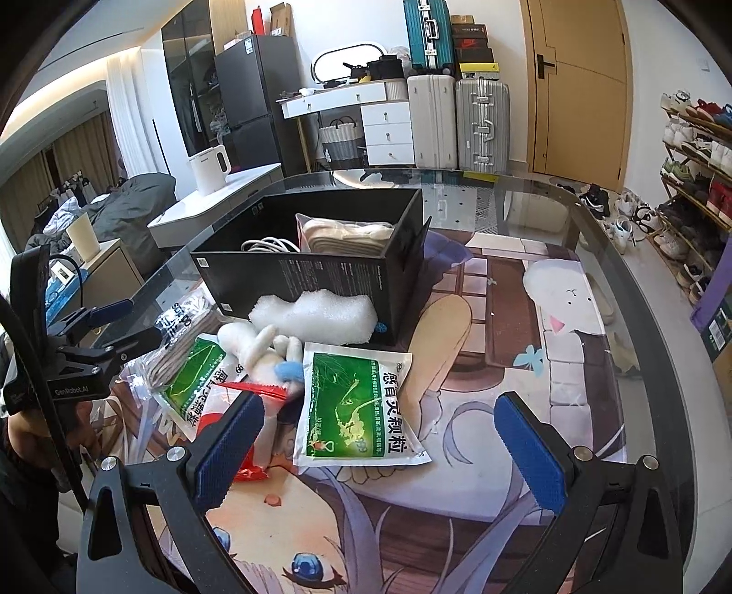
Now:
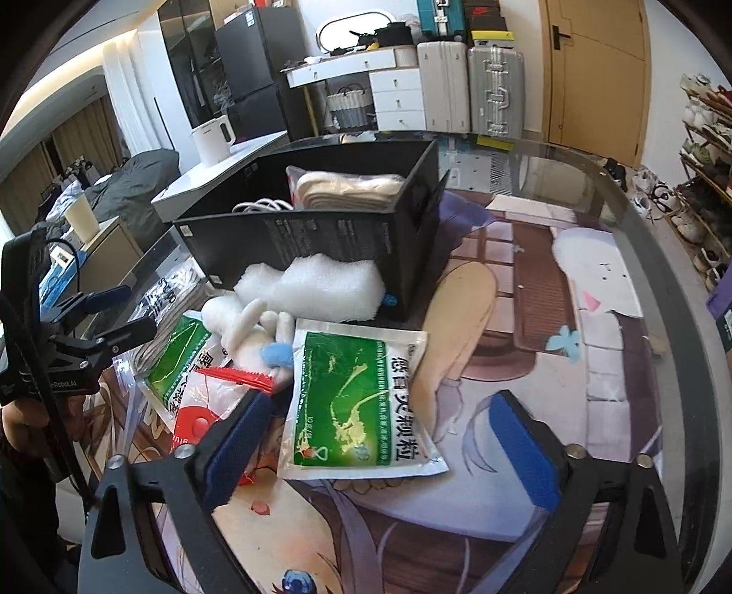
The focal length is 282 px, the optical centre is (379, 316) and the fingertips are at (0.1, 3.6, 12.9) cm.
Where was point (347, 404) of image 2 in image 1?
[349, 408]
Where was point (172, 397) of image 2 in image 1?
[190, 408]
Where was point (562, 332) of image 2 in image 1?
[527, 350]
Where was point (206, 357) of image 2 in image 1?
[221, 374]
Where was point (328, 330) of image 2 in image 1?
[331, 351]
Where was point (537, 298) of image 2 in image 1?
[507, 323]
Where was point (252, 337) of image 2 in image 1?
[266, 357]
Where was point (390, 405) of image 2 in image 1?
[383, 409]
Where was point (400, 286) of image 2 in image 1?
[390, 316]
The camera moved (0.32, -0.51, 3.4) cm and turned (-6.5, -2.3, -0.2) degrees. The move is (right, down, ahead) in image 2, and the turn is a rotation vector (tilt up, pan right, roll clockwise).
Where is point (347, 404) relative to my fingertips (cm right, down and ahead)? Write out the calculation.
Match in image 1: (349, 408)
Lens distortion: small
Without the rotation = (349, 408) rotated by (6.5, 2.3, 0.2) degrees = (361, 373)
Disparity in y = 373 − 404 = -31 px
Pixels from centre = 373 − 316 = 57 px
Depth = (focal length × move down − pixels from centre × move ahead) / disparity = (282 × (-0.51) − 57 × 3.4) / (-31) = (-143.82 − 193.8) / (-31) = -337.62 / (-31) = 10.9 cm
Right of the camera = (x − centre x) × depth / focal length = (347 − 379) × 10.9 / 282 = -1.2 cm
Down from the camera = (y − centre y) × depth / focal length = (404 − 316) × 10.9 / 282 = 3.4 cm
From the fingertips = (right, down, depth) − fingertips = (-1.2, 3.4, 10.9) − (0.1, 3.6, 12.9) = (-1.3, -0.2, -2.0) cm
If I closed now, would that point be between the fingertips? yes
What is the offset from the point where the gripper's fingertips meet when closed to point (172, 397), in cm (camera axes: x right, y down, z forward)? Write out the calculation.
Match in image 1: (190, 408)
Lens distortion: too large to triangulate
Depth ≈ 13.8 cm
Right of the camera ≈ -13.2 cm
Down from the camera ≈ 5.2 cm
From the fingertips = (right, down, depth) − fingertips = (-13.2, 5.2, 13.8) − (0.1, 3.6, 12.9) = (-13.3, 1.6, 0.9) cm
If I closed now, would that point be between the fingertips? no
